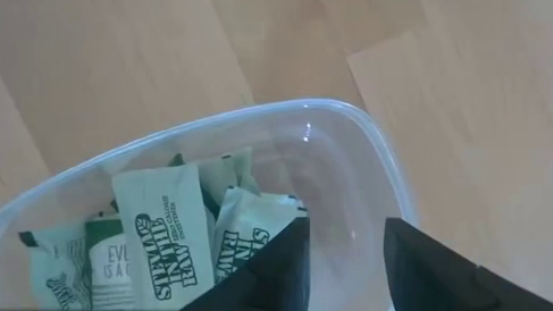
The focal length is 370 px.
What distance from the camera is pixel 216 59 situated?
0.565 feet

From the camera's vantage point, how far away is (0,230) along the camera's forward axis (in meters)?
0.124

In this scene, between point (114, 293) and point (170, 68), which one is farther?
point (170, 68)

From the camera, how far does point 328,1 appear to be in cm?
17.6

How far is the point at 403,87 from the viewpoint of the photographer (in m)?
0.179

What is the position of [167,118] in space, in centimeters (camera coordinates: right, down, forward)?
(-4.8, -1.6, 17.0)

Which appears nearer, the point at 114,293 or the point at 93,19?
the point at 114,293

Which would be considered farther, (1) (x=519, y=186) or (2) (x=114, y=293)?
(1) (x=519, y=186)

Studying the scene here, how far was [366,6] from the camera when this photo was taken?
7.00 inches

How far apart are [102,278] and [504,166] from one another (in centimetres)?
19.5

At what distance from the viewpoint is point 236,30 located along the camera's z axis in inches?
6.82

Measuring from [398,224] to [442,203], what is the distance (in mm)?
108

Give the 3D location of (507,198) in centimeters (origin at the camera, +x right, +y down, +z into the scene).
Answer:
(12.3, 2.2, 18.4)

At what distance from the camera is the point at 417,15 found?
180 mm

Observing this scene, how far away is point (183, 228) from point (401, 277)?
84 millimetres

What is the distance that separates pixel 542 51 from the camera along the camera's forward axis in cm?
18.5

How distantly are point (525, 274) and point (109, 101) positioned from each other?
225 millimetres
